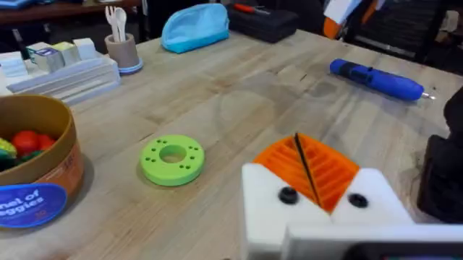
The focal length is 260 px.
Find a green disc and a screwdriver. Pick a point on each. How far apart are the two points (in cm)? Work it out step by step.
Green disc: at (172, 154), depth ≈ 39.1 cm
Screwdriver: at (391, 84), depth ≈ 57.7 cm
Gap in the image plane ≈ 46.1 cm
Depth gap = 57.7 − 39.1 = 18.6 cm
Distance = √(gap in the image plane² + depth gap²) = √(46.1² + 18.6²) = 49.7 cm
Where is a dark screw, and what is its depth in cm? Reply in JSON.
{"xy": [288, 197], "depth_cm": 11.0}
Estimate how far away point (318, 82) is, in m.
0.625
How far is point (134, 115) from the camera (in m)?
0.467
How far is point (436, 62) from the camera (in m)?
1.562
